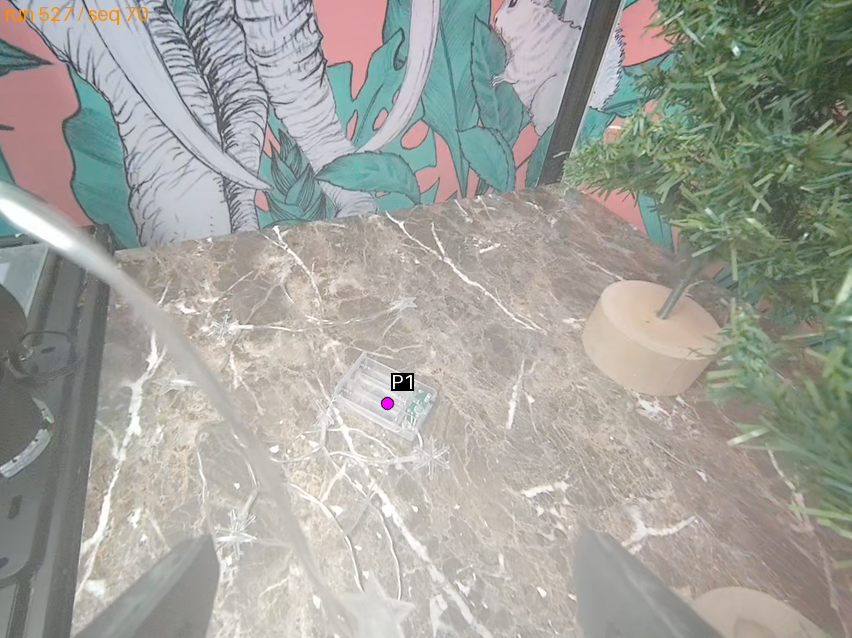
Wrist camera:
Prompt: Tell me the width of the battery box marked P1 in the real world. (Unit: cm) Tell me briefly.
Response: 5.3 cm or so.

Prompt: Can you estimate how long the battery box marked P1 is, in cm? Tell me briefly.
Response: around 8.2 cm

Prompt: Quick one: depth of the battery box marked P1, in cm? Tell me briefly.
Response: About 35.2 cm from the camera.

